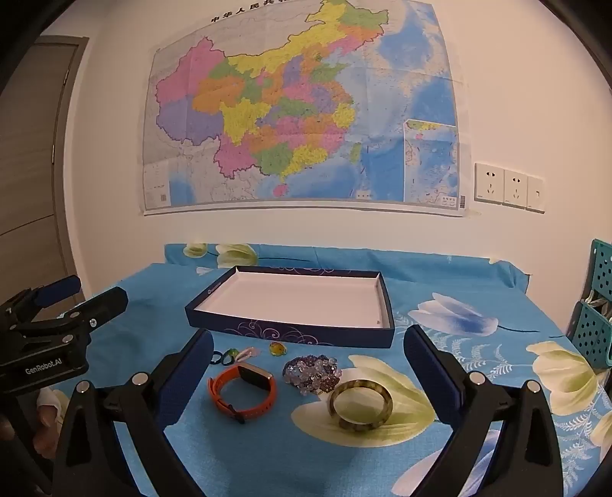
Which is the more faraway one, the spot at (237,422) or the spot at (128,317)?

The spot at (128,317).

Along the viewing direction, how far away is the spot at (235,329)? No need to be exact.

Around 12 inches.

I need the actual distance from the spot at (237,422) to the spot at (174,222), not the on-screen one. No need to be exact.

Around 25 inches.

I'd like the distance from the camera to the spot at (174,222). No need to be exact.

Around 25 inches.

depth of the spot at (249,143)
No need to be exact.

Around 20 inches.

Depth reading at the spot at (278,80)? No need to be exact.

Around 17 inches.

